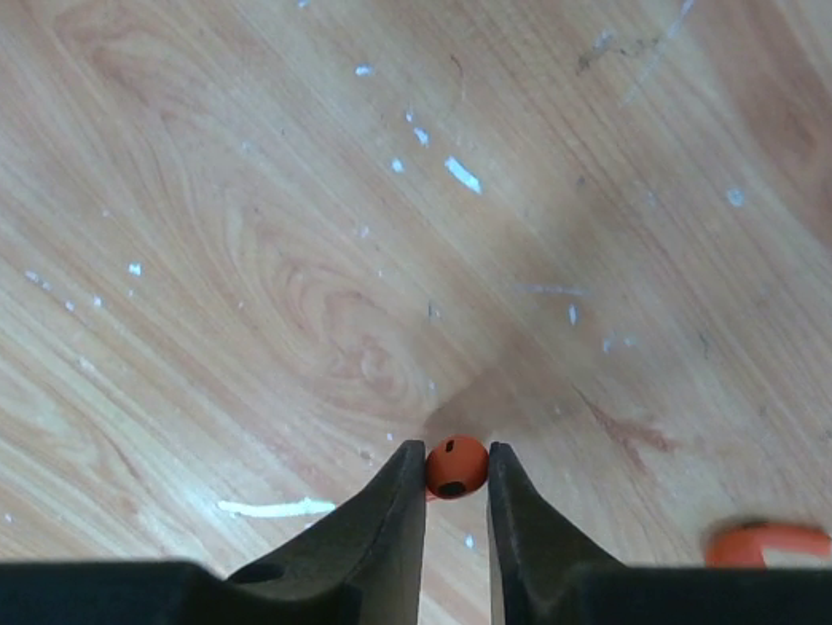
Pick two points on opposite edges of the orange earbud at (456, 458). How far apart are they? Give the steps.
Physical span ≈ 1.4 cm
Endpoints: (456, 436), (456, 498)
Span in pixels = 498 − 436 = 62 px
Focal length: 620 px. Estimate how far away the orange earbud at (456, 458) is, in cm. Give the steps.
Distance = focal length × physical span / span in pixels = 620 × 1.4 / 62 = 14.0 cm
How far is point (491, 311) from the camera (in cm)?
13.9
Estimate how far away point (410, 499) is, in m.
0.111
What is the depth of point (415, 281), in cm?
13.7
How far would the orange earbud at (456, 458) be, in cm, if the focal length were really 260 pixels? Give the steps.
Distance = focal length × physical span / span in pixels = 260 × 1.4 / 62 = 5.9 cm
